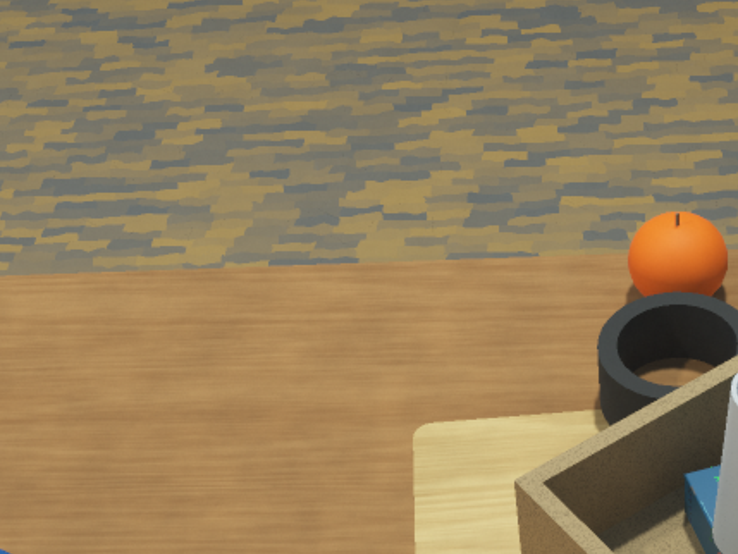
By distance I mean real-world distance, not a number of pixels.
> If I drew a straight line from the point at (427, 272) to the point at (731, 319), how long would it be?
0.24 m.
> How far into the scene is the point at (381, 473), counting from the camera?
1.23 m.
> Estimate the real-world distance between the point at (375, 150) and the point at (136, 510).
1.32 m.
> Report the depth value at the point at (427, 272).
1.38 m.
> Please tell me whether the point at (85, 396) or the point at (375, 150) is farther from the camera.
The point at (375, 150).
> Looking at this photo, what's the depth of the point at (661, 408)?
1.14 m.
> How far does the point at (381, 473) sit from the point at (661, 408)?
0.20 m.
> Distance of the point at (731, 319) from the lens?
1.23 m.
